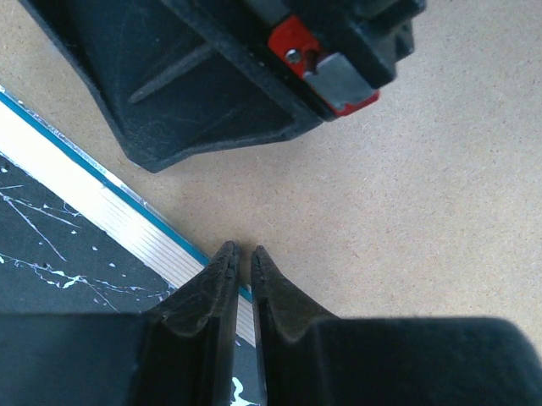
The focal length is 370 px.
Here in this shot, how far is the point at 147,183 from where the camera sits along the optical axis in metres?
0.14

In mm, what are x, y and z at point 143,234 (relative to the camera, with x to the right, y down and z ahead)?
(-51, 13, 144)

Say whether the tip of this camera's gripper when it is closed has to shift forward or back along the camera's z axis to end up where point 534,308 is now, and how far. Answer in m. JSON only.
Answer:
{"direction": "forward", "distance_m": 0.025}

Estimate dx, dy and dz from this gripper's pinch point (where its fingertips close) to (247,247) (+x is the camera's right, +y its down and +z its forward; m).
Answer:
(0.002, -0.001, 0.001)

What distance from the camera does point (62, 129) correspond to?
132 millimetres

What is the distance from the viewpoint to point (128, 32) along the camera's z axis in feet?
0.24

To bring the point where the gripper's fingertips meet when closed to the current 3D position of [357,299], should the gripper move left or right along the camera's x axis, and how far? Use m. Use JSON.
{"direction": "right", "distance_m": 0.049}

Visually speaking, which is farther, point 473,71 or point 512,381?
point 473,71

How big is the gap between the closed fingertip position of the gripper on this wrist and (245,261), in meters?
0.006

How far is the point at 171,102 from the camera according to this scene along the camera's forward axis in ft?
0.29

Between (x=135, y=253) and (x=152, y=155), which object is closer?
(x=152, y=155)

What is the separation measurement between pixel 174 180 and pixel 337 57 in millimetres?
101

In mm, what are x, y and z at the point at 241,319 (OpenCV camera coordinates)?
(-13, 52, 164)

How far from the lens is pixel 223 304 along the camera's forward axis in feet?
0.29

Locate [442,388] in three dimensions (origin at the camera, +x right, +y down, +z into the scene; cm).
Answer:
(1.4, 1.5, 3.0)

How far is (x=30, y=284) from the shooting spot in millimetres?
156

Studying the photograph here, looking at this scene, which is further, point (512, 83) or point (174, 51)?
point (512, 83)

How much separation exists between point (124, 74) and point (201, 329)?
0.06 metres

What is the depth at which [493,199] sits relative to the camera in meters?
0.16

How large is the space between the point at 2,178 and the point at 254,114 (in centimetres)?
12.5

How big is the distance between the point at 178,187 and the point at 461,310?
0.14 metres

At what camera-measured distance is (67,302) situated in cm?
16.0

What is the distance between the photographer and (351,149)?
0.15m

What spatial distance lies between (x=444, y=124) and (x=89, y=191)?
0.14 metres

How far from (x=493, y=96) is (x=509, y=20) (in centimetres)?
2.8

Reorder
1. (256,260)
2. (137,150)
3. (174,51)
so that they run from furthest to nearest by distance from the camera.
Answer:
(256,260) → (137,150) → (174,51)

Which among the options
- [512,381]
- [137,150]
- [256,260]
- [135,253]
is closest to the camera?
[512,381]
